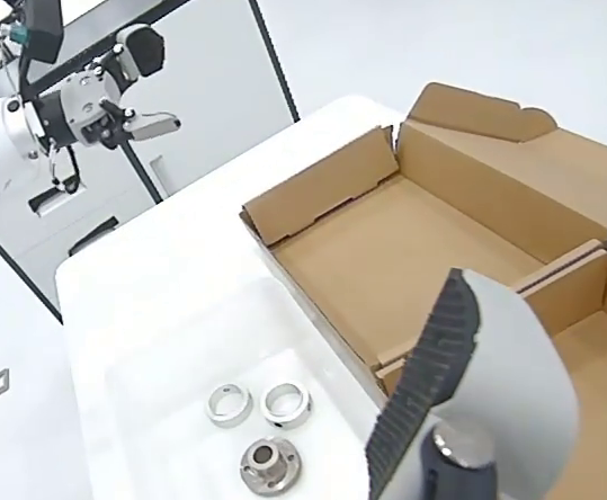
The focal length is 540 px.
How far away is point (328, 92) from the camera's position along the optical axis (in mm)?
2461

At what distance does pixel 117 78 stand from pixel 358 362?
37.5cm

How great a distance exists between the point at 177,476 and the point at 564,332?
377mm

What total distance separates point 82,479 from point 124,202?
2.356 feet

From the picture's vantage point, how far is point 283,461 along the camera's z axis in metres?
0.471

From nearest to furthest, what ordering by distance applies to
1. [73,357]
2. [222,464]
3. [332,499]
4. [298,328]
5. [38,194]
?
1. [332,499]
2. [222,464]
3. [298,328]
4. [73,357]
5. [38,194]

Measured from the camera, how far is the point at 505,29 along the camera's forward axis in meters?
2.380

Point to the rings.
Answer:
(231,404)

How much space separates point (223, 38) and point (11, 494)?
1.249 m

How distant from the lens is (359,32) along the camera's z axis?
2802 mm

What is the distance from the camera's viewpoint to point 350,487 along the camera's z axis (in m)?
0.455

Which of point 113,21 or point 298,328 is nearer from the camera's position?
point 298,328

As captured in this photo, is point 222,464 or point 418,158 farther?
point 418,158

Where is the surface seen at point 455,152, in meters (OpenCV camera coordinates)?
(0.160, -0.106, 0.656)

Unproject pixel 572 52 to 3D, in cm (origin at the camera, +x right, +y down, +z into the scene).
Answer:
(90.6, -67.5, 211.3)

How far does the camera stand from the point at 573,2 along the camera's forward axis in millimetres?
2347

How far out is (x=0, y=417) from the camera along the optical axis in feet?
4.961

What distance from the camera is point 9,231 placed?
1.032 meters
